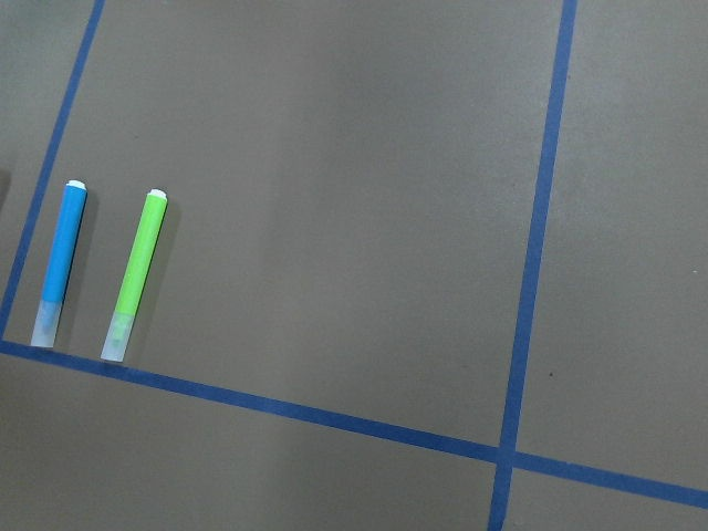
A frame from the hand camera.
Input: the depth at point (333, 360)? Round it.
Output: 36 centimeters, roughly.
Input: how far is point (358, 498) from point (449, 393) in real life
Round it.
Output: Roughly 9 centimeters in a straight line.
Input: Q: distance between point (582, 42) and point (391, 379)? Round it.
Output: Just about 29 centimeters.
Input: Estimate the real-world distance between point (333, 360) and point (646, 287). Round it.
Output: Somewhere around 22 centimeters.
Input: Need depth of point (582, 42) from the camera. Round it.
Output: Maybe 38 centimeters.
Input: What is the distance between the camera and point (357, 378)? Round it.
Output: The camera is 35 centimeters from point (357, 378).
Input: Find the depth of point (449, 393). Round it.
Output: Roughly 34 centimeters from the viewpoint.
